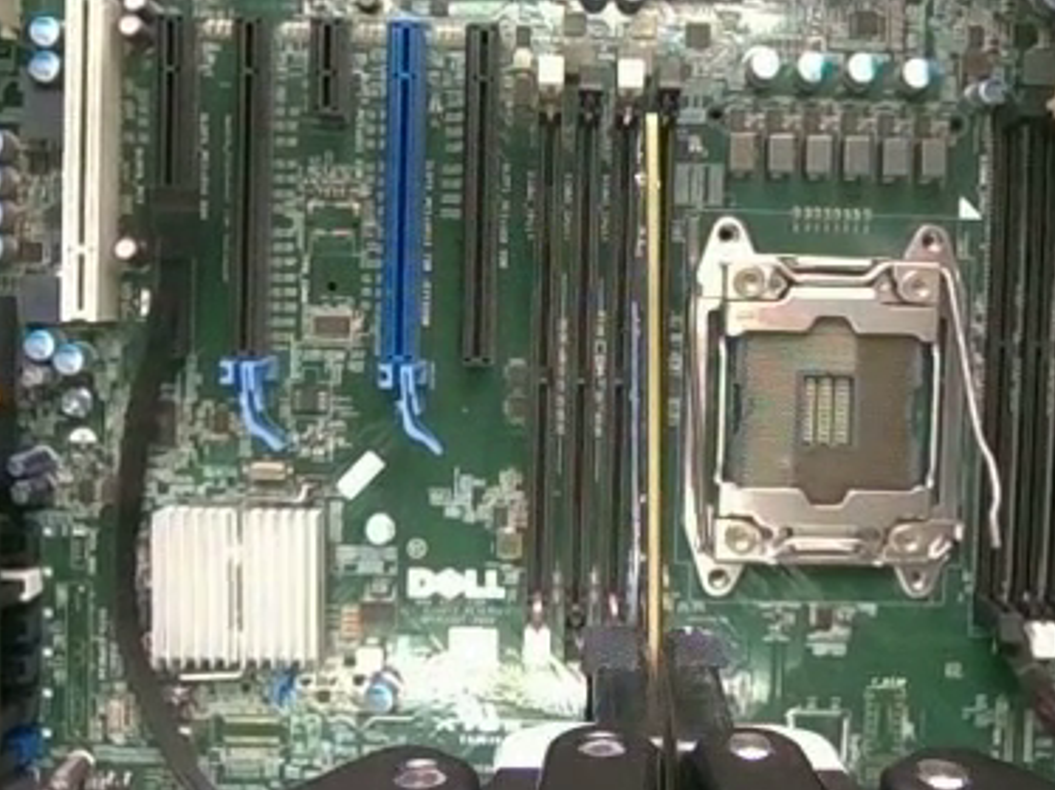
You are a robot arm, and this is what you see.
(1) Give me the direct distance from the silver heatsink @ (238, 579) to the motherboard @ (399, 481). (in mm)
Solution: approx. 50 mm
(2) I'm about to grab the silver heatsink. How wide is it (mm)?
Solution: approx. 47 mm
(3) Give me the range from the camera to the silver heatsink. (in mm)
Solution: approx. 298 mm
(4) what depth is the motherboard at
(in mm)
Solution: approx. 304 mm
